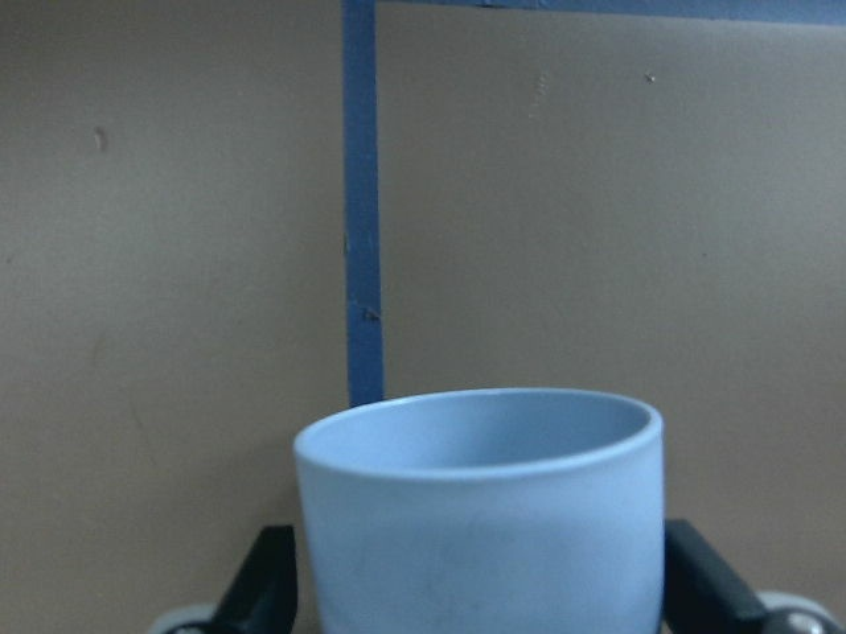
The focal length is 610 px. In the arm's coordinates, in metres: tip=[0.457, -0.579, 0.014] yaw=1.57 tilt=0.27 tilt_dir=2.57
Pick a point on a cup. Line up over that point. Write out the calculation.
Cup: at (473, 511)
Going straight down, the gripper lands at: (471, 540)
Error right in the image ≈ -0.010 m
Error up in the image ≈ 0.016 m
Image right, in the arm's axes = (cos(yaw), sin(yaw)) = (cos(1.57), sin(1.57)) = (0.001, 1.000)
Image up, in the arm's axes = (-sin(yaw), cos(yaw)) = (-1.000, 0.001)
Move = error right · image right + error up · image up = -0.010 · (0.001, 1.000) + 0.016 · (-1.000, 0.001) = (-0.016, -0.010) m
New position = tip + move = (0.457, -0.579) + (-0.016, -0.010) = (0.441, -0.589) m
Distance to move = √((-0.016)² + (-0.010)²) = 0.019 m
Already lined up (within 0.02 m)? 0.019 < 0.02, so yes
